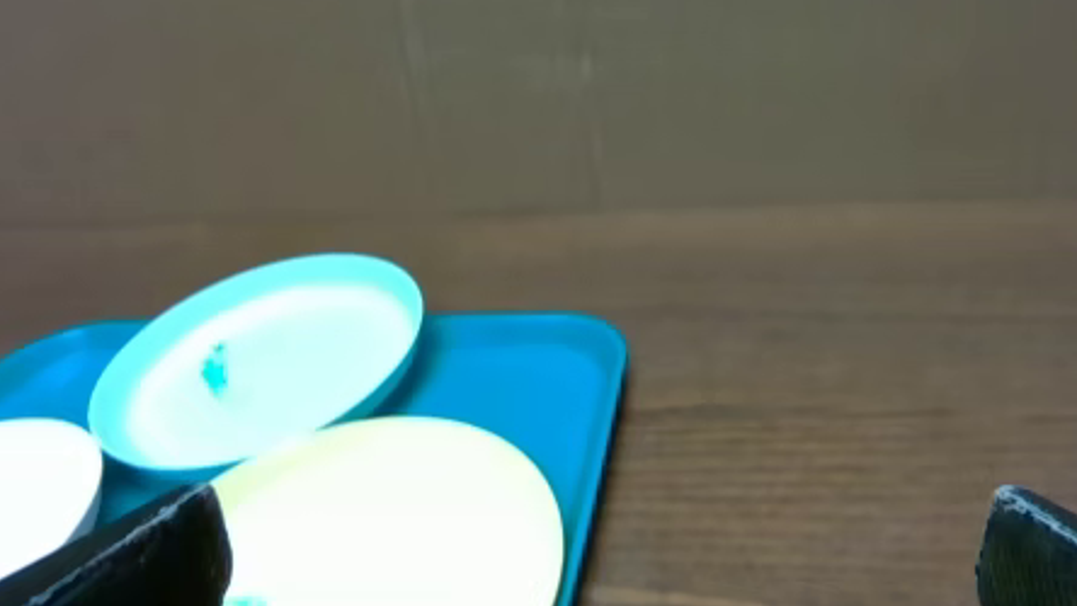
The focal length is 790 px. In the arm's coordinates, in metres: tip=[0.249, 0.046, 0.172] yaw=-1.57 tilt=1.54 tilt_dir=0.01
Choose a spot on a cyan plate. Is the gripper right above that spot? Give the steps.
Cyan plate: pixel (258, 364)
Going straight down, the gripper lands: below the image
Error right in the image ≈ -0.234 m
Error up in the image ≈ 0.323 m
Image right, in the arm's axes = (cos(yaw), sin(yaw)) = (cos(-1.57), sin(-1.57)) = (0.001, -1.000)
Image up, in the arm's axes = (-sin(yaw), cos(yaw)) = (1.000, 0.001)
Move = error right × image right + error up × image up = -0.234 × (0.001, -1.000) + 0.323 × (1.000, 0.001) = (0.323, 0.234) m
New position = tip + move = (0.249, 0.046) + (0.323, 0.234) = (0.572, 0.280) m
Distance to move = √(0.323² + 0.234²) = 0.399 m
Lined up (within 0.02 m)? 0.399 ≥ 0.02, so no
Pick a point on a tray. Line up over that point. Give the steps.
Tray: pixel (568, 389)
Going straight down, the gripper lands: below the image
Error right in the image ≈ -0.042 m
Error up in the image ≈ 0.275 m
Image right, in the arm's axes = (cos(yaw), sin(yaw)) = (cos(-1.57), sin(-1.57)) = (0.001, -1.000)
Image up, in the arm's axes = (-sin(yaw), cos(yaw)) = (1.000, 0.001)
Move = error right × image right + error up × image up = -0.042 × (0.001, -1.000) + 0.275 × (1.000, 0.001) = (0.275, 0.042) m
New position = tip + move = (0.249, 0.046) + (0.275, 0.042) = (0.524, 0.088) m
Distance to move = √(0.275² + 0.042²) = 0.278 m
Already lined up (within 0.02 m)? 0.278 ≥ 0.02, so no
